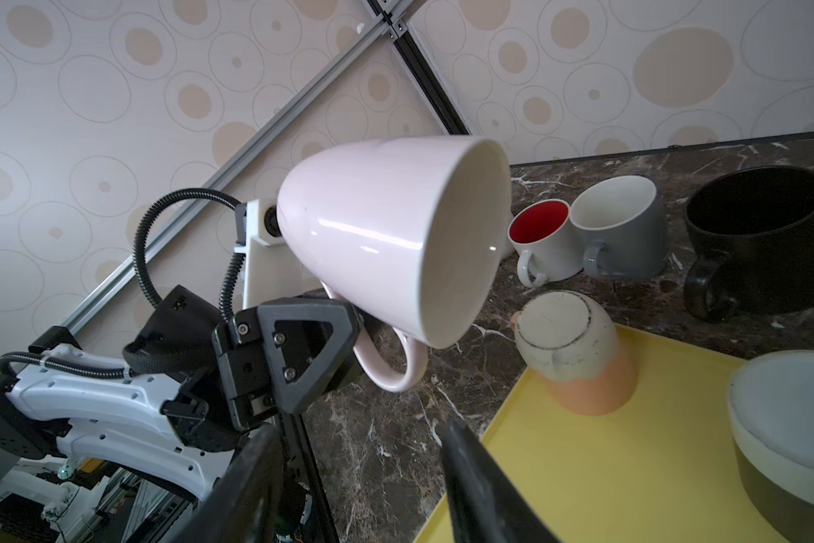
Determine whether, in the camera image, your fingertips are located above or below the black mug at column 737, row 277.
below
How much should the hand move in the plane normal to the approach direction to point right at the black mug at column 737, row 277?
right 33.4 centimetres; down 5.5 centimetres
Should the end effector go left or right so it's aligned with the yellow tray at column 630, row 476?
right
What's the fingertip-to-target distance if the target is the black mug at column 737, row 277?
38.2 centimetres
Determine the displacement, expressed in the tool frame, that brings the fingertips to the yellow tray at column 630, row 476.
right 23.5 centimetres; down 19.7 centimetres; forward 10.1 centimetres
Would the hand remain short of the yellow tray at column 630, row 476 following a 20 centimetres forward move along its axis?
no
